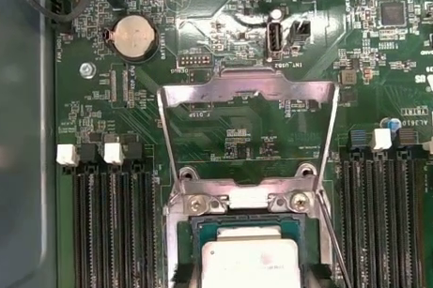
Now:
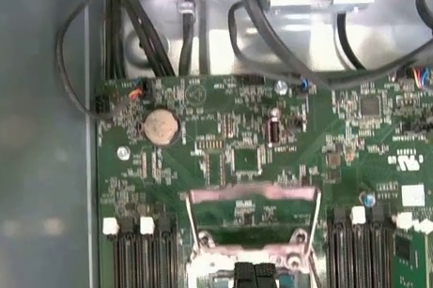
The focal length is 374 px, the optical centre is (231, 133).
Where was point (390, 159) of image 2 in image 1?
[418, 77]
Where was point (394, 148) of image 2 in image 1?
[423, 65]
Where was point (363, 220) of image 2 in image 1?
[388, 145]
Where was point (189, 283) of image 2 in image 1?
[167, 231]
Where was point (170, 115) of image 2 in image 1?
[145, 22]
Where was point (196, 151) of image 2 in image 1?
[178, 68]
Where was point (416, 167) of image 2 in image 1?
out of view
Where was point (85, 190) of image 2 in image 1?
[37, 113]
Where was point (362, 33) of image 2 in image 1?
out of view
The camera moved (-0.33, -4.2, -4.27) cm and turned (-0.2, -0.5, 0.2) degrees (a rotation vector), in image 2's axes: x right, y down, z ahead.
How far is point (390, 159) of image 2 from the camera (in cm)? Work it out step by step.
Same point in image 1: (418, 77)
Lens distortion: small
With the camera's turn undone = (418, 77) rotated by (0.2, 0.5, -0.2) degrees = (422, 75)
Parallax in y = 75 - 159 = -84 px
Pixels from centre = 75 - 133 = -58 px
Depth = (focal length · move down - pixels from centre · move ahead) / parallax = (374 · (-4.2) - (-58) · (-4.27)) / (-84) = (-1570.8 - 247.66) / (-84) = -1818.46 / (-84) = 21.6 cm
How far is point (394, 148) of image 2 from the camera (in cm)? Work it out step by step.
Same point in image 1: (423, 65)
Lens distortion: small
With the camera's turn undone = (423, 65) rotated by (0.2, 0.5, -0.2) degrees = (427, 63)
Parallax in y = 63 - 148 = -85 px
Pixels from centre = 63 - 133 = -70 px
Depth = (focal length · move down - pixels from centre · move ahead) / parallax = (374 · (-4.2) - (-70) · (-4.27)) / (-85) = (-1570.8 - 298.9) / (-85) = -1869.7 / (-85) = 22.0 cm
